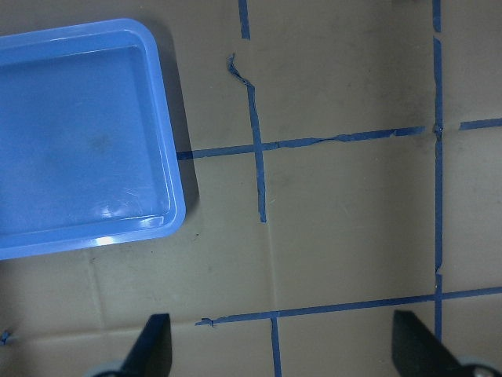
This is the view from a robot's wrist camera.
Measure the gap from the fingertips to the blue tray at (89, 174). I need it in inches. 15.7 in
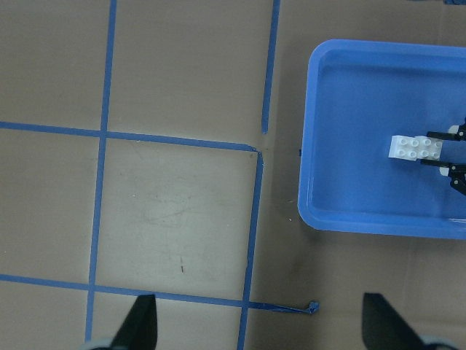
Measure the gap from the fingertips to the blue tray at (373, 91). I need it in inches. 16.6 in
